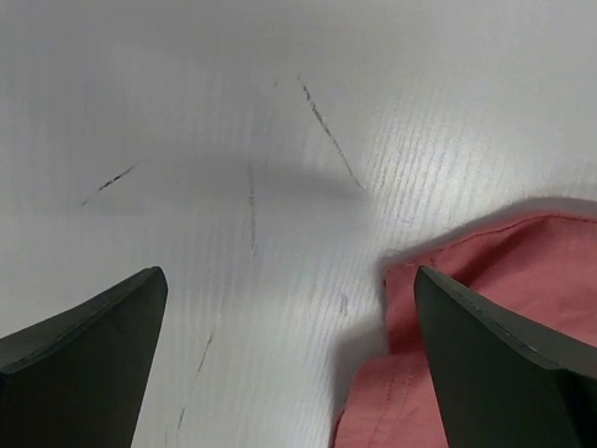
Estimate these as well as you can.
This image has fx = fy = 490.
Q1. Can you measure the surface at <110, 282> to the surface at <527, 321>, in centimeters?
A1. 14.1

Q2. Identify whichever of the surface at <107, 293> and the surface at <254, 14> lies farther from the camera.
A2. surface at <254, 14>

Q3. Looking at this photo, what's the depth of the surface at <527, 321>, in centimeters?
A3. 9.9

